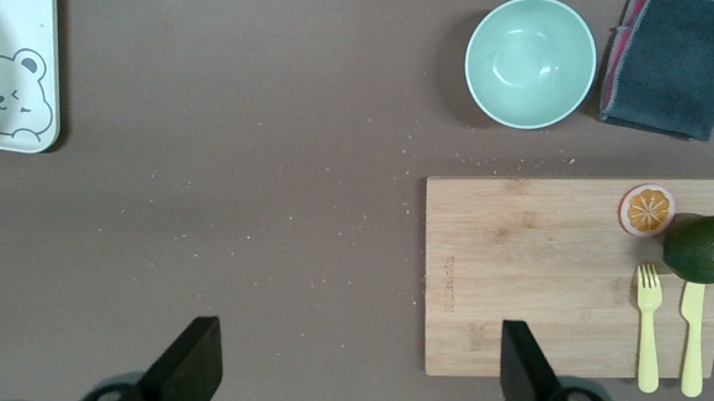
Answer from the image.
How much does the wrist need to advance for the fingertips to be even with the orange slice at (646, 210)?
Around 32.9 cm.
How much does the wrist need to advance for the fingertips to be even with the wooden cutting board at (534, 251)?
Around 34.0 cm.
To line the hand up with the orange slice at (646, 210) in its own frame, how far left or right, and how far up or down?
27.6 cm to the right, then 3.4 cm down.
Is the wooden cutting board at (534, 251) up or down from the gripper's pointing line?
Down.
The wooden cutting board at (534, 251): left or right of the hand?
Right.
